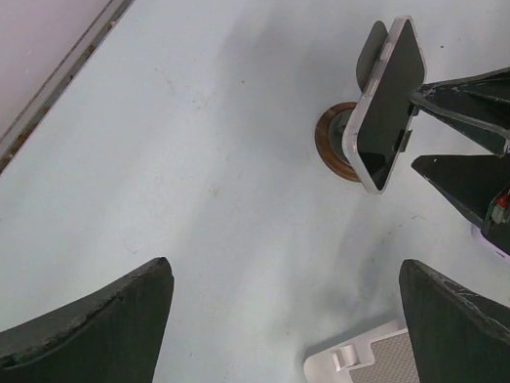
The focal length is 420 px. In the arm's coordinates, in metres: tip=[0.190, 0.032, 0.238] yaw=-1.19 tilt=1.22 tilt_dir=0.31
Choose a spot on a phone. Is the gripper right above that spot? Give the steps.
Phone: at (375, 134)
Spot straight below the gripper: (229, 327)
Gap right in the picture: about 0.103 m
Gap up in the picture: about 0.144 m
Picture right, in the arm's axes = (cos(yaw), sin(yaw)) = (cos(-1.19), sin(-1.19)) = (0.372, -0.928)
Picture up, in the arm's axes = (-sin(yaw), cos(yaw)) = (0.928, 0.372)
Move = gap right * picture right + gap up * picture up = 0.103 * (0.372, -0.928) + 0.144 * (0.928, 0.372) = (0.172, -0.042) m
Target = tip + move = (0.190, 0.032) + (0.172, -0.042) = (0.362, -0.010) m
Distance to move = sqrt(0.172^2 + (-0.042)^2) = 0.177 m
Lined up (within 0.02 m)? 0.177 >= 0.02, so no
